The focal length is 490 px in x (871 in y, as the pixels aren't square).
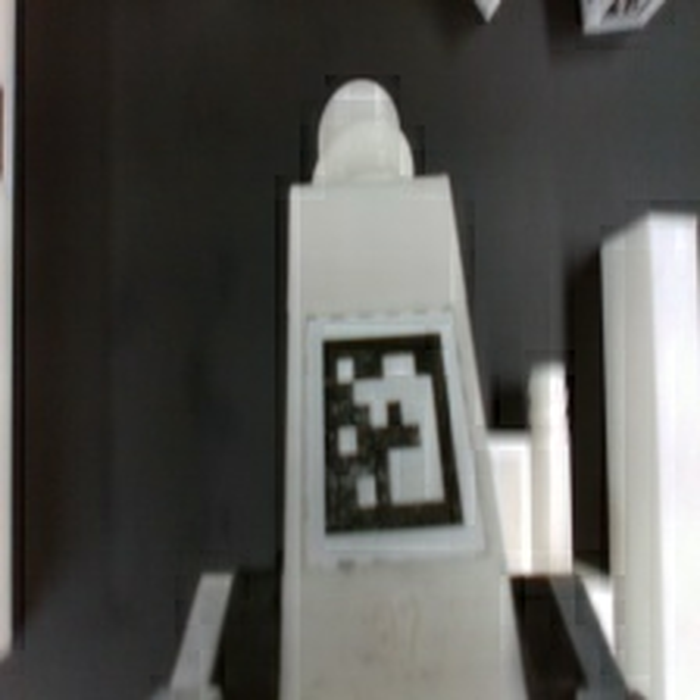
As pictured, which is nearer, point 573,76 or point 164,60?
point 164,60

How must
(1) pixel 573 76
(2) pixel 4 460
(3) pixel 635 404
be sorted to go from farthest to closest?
(1) pixel 573 76, (3) pixel 635 404, (2) pixel 4 460

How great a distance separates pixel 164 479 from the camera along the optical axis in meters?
0.186

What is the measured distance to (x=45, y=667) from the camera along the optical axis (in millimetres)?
177

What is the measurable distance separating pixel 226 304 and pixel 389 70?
0.087 m

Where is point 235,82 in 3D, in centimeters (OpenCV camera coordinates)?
(-4.8, -5.9, 19.9)

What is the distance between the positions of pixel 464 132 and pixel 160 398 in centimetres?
13.8

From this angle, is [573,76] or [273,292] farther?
[573,76]

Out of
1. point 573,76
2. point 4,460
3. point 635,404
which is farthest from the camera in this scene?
point 573,76

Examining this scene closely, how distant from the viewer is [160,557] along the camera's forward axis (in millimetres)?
184

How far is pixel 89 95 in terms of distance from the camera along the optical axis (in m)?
0.191

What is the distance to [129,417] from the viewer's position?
186 mm

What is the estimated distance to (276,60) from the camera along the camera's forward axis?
0.202 m

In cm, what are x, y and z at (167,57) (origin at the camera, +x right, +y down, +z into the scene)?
(-7.4, -6.4, 19.6)

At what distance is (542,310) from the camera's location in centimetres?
21.3

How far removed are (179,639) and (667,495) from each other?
0.182 m

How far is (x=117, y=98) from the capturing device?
193 millimetres

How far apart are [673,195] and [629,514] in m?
0.088

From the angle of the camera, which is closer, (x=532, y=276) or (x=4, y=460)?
(x=4, y=460)

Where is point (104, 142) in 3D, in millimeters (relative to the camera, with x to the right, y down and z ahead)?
(-96, -44, 191)

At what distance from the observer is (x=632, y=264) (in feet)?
0.646

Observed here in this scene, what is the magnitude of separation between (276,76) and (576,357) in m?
0.144

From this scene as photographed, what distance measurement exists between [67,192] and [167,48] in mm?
49
